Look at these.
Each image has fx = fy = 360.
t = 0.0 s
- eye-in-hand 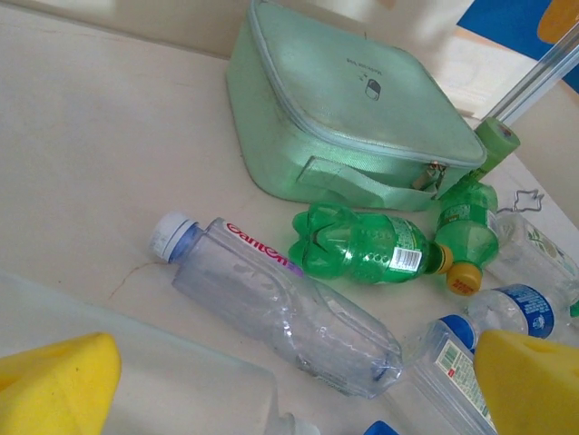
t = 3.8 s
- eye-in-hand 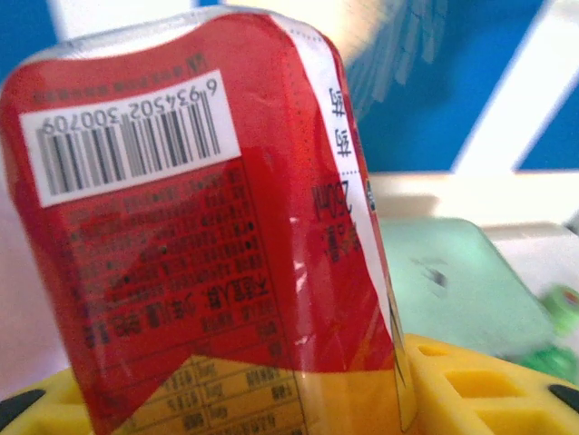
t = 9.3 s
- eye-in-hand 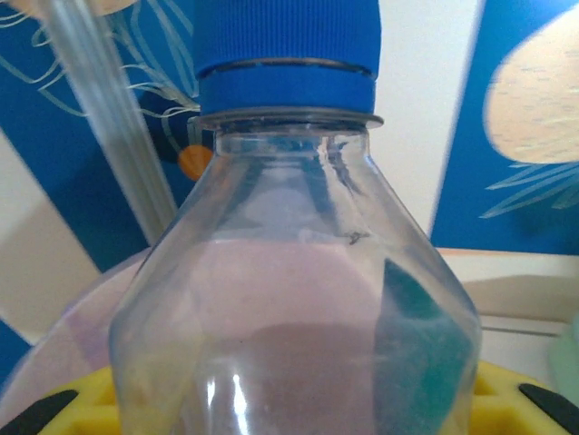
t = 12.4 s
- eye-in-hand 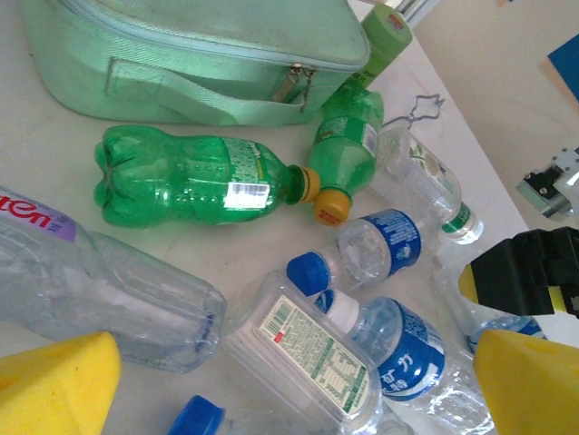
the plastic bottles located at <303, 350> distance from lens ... 7.8 inches
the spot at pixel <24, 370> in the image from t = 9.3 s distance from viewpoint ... 9.1 inches
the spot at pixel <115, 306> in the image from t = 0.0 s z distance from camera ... 8.8 inches
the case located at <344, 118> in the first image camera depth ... 12.0 inches
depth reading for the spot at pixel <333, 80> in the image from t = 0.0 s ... 13.6 inches
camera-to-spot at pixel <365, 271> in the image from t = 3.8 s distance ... 2.6 inches
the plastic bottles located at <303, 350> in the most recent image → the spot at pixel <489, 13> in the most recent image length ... 26.5 inches
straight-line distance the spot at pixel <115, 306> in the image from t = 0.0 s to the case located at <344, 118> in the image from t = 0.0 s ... 8.9 inches
